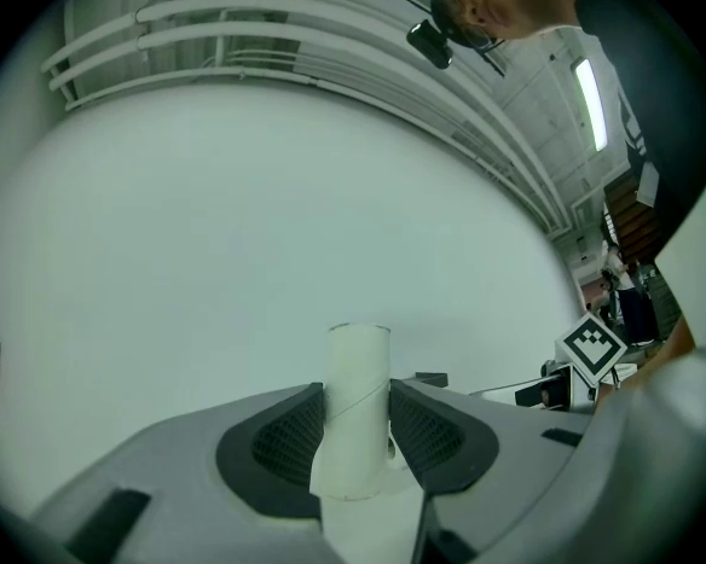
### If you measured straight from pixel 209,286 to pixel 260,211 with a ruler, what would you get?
~20.2 centimetres.

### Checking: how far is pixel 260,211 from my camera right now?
~37.5 centimetres.

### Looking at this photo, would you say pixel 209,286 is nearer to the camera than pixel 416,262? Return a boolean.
True

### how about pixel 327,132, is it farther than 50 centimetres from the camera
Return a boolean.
True

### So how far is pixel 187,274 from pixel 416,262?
~54.0 centimetres.

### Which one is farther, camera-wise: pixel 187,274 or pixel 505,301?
Pixel 505,301.

